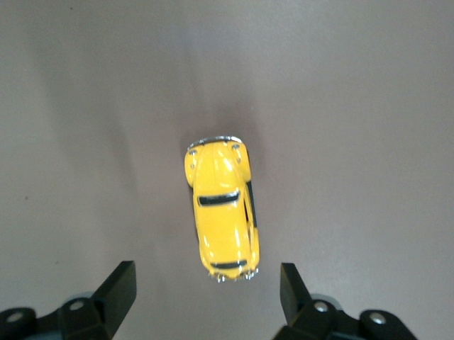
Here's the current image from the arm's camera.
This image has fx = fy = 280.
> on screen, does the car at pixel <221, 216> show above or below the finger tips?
above
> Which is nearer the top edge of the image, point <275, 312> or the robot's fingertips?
the robot's fingertips
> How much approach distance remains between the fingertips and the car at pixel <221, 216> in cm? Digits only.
2.8
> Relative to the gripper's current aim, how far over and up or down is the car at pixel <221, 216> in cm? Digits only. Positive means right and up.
[0.6, 2.5]
